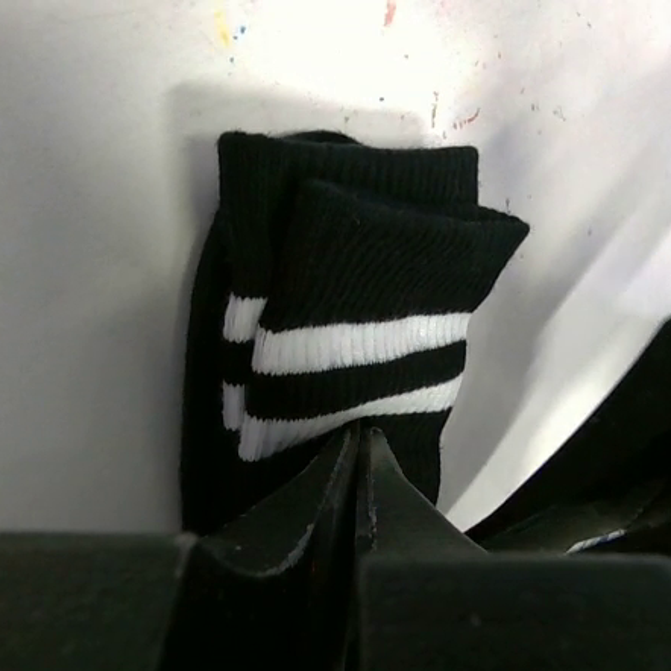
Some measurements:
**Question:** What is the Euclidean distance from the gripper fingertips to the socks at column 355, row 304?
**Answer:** 40mm

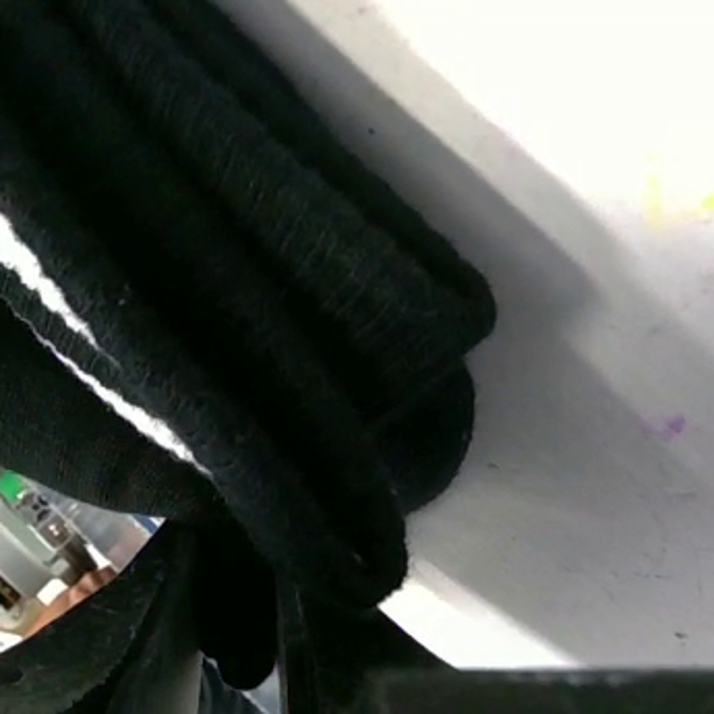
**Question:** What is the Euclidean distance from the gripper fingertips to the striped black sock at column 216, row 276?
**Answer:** 77mm

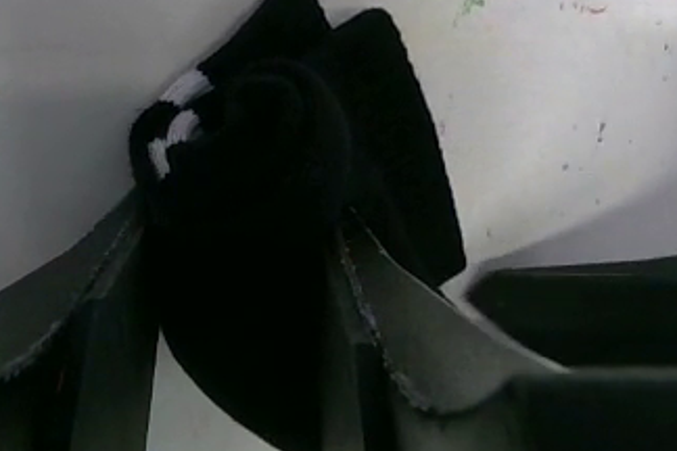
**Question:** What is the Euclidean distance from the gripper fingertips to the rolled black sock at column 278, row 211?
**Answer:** 22mm

